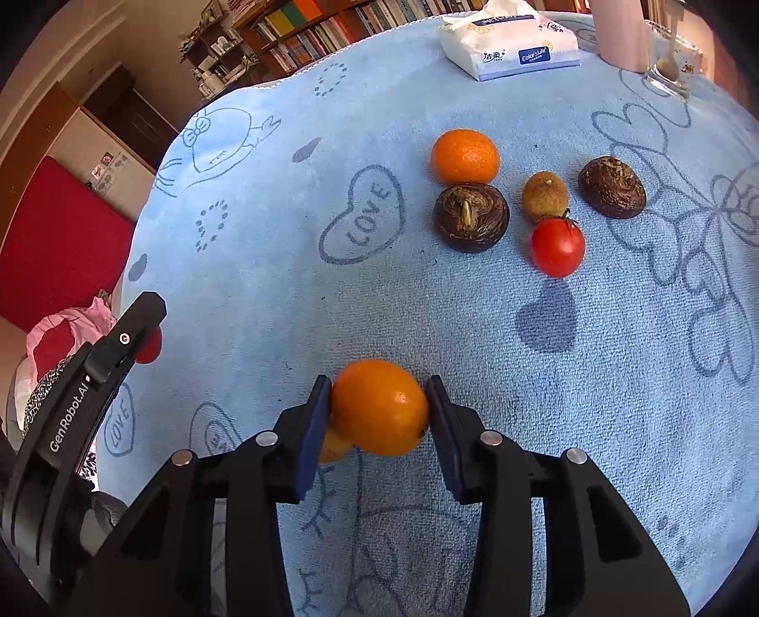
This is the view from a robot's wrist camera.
Of the orange @ [380, 410] and the tomato @ [557, 243], the narrower object in reality is the tomato.
from the camera's view, the tomato @ [557, 243] is, relative to the orange @ [380, 410], on the right.
Toward the tomato @ [557, 243], the orange @ [380, 410] must move in the image in this vertical direction: up.
